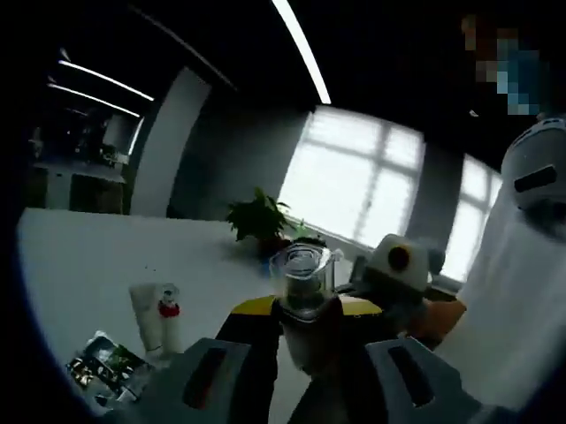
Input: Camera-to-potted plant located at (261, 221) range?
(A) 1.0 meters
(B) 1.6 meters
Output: A
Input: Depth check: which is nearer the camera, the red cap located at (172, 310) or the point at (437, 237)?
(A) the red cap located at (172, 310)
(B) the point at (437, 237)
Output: A
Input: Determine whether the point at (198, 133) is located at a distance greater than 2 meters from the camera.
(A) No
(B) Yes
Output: B
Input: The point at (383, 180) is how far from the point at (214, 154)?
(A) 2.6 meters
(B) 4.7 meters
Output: A
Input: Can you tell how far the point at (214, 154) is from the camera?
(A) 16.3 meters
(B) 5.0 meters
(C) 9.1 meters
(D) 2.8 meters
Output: D
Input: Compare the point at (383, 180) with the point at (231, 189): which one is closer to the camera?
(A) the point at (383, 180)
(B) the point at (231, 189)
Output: A
